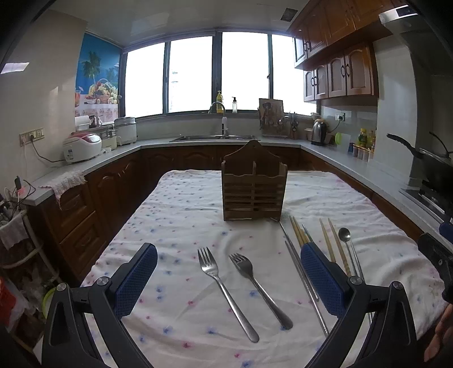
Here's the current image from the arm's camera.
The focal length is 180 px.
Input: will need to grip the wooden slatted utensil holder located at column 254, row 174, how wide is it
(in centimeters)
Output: 14.4 cm
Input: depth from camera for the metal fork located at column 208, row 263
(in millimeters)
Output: 287 mm
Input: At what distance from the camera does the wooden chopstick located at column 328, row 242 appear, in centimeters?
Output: 32.9 cm
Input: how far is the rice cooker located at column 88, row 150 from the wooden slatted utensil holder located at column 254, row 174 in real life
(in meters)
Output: 1.256 m
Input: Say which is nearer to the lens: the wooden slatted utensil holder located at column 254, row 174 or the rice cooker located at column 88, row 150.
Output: the wooden slatted utensil holder
